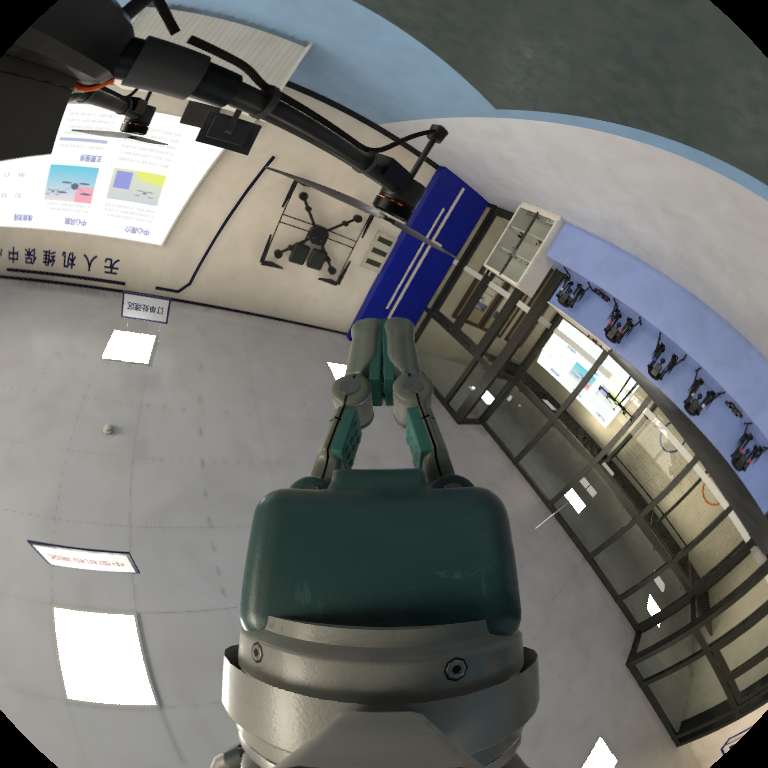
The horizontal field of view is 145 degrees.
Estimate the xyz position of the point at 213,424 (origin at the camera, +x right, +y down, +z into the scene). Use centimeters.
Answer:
(-153.7, 36.5, 242.4)

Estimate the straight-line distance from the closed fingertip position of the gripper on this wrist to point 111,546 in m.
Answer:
2.238

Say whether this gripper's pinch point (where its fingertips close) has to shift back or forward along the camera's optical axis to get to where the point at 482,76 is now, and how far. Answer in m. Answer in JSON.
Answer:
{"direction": "forward", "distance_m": 0.381}

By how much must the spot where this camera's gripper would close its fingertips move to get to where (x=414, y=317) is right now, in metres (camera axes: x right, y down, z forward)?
(0.573, -1.235, 5.466)

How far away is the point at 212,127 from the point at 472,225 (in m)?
4.356

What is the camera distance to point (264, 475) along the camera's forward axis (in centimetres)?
231.0

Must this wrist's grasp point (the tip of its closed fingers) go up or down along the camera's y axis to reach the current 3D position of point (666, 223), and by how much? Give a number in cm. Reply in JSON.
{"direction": "up", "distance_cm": 118.9}

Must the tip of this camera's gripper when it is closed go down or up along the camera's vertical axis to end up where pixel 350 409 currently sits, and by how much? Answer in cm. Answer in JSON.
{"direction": "down", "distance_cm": 2.1}

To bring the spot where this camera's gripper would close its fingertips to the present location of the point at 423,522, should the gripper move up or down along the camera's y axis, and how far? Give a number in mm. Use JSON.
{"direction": "down", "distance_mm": 41}

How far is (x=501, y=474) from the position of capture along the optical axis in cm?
412.4

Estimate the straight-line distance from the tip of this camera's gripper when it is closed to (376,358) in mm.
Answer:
15

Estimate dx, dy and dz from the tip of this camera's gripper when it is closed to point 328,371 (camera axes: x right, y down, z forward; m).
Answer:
(-0.764, -0.158, 4.012)

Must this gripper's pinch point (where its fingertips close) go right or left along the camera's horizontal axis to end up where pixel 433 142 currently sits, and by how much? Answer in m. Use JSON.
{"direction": "right", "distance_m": 0.120}

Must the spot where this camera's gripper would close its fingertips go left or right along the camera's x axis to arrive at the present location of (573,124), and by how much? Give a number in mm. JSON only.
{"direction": "right", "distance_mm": 1201}

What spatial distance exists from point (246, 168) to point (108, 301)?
8.257 ft

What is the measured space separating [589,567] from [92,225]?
8.230 meters

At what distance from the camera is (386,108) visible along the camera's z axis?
2.420 metres

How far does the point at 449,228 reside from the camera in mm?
4582

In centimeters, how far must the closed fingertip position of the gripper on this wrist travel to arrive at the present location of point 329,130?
47.3

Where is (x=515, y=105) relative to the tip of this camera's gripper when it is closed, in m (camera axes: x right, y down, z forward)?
(0.392, -0.815, 0.450)
